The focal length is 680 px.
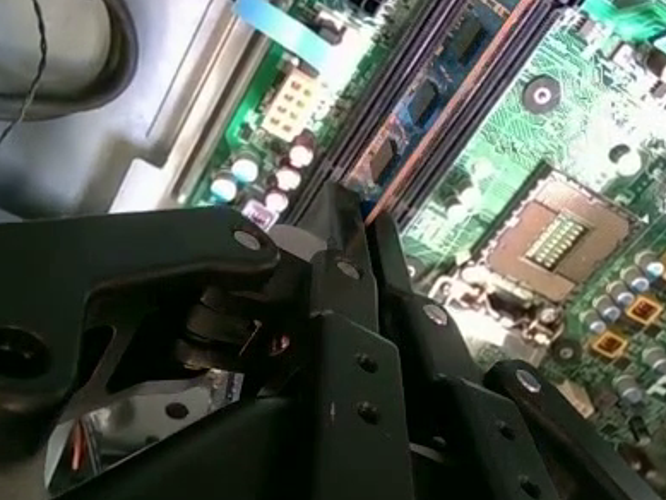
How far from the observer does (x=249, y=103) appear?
0.694ft

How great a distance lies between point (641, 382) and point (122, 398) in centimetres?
23.7

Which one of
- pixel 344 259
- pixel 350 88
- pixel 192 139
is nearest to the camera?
pixel 344 259

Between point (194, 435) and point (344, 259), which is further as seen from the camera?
point (344, 259)

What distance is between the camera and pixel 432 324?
4.71 inches

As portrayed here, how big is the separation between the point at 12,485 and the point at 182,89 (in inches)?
6.94

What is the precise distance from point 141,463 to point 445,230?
0.18 metres

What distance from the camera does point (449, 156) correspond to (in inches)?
8.49

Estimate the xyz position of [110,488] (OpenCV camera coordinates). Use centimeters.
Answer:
(-2.2, 2.3, 6.5)

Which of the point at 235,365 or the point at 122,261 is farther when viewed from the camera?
the point at 235,365

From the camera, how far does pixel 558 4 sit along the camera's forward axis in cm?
19.2

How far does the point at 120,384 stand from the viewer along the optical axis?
0.324ft

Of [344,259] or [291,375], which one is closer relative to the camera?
[291,375]

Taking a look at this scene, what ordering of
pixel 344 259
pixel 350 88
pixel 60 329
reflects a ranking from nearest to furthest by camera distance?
pixel 60 329 → pixel 344 259 → pixel 350 88

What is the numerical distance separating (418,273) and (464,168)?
43mm

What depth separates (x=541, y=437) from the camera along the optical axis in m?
0.11

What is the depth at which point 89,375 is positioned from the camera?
0.09m

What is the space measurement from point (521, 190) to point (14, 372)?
0.19m

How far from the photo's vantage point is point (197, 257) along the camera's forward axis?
0.321 ft

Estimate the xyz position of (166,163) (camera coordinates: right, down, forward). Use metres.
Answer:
(-0.057, -0.030, 0.230)

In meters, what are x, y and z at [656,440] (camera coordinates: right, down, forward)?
(0.138, 0.082, 0.291)

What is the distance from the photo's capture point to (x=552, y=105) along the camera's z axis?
0.701 ft

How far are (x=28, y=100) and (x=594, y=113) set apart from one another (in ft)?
0.58
